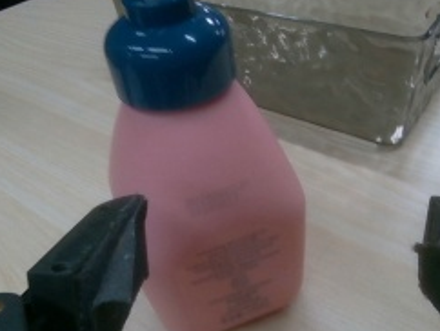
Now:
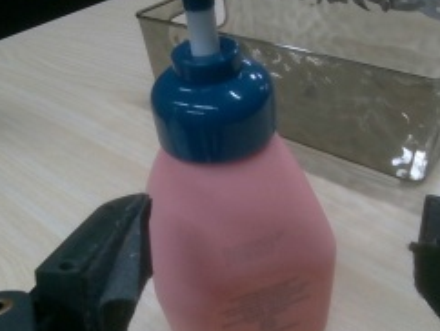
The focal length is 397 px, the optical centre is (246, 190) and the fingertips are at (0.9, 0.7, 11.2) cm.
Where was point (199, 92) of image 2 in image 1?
[153, 36]
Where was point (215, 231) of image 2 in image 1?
[176, 182]
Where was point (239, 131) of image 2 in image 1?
[195, 77]
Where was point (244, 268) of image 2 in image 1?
[209, 220]
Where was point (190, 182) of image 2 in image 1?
[147, 132]
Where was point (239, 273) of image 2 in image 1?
[204, 225]
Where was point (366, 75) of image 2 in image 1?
[337, 37]
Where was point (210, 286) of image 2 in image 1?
[175, 240]
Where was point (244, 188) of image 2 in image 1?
[204, 136]
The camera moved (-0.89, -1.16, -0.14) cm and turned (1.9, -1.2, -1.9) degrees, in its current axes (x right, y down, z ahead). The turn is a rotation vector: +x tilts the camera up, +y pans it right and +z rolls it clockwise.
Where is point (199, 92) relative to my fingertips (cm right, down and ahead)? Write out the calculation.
In image 1: (153, 36)
Lens distortion: small
With the camera's turn undone = (153, 36) rotated by (-1.9, 1.2, 1.9) degrees = (168, 49)
Parallax in y = 49 - 92 = -43 px
Pixels from centre = 49 - 190 = -141 px
Depth = (focal length * move down - pixels from centre * move ahead) / parallax = (397 * (-1.16) - (-141) * (-0.14)) / (-43) = (-460.52 - 19.74) / (-43) = -480.26 / (-43) = 11.2 cm
Right of the camera = (x - centre x) * depth / focal length = (199 - 246) * 11.2 / 397 = -1.3 cm
Down from the camera = (y - centre y) * depth / focal length = (92 - 190) * 11.2 / 397 = -2.8 cm
Offset = (right, down, depth) - fingertips = (-1.3, -2.8, 11.2) - (0.9, 0.7, 11.2) = (-2.2, -3.5, 0.0) cm
If I closed now, would that point be between the fingertips? no
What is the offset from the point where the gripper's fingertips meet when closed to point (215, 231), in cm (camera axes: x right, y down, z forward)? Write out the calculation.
In image 1: (176, 182)
Lens distortion: small
With the camera's turn undone = (176, 182) rotated by (-1.9, 1.2, 1.9) degrees = (185, 193)
Parallax in y = 193 - 231 = -38 px
Pixels from centre = 193 - 190 = 3 px
Depth = (focal length * move down - pixels from centre * move ahead) / parallax = (397 * (-1.16) - 3 * (-0.14)) / (-38) = (-460.52 - (-0.42)) / (-38) = -460.1 / (-38) = 12.1 cm
Right of the camera = (x - centre x) * depth / focal length = (215 - 246) * 12.1 / 397 = -0.9 cm
Down from the camera = (y - centre y) * depth / focal length = (231 - 190) * 12.1 / 397 = 1.2 cm
Offset = (right, down, depth) - fingertips = (-0.9, 1.2, 12.1) - (0.9, 0.7, 11.2) = (-1.8, 0.5, 0.9) cm
If I closed now, would that point be between the fingertips? maybe
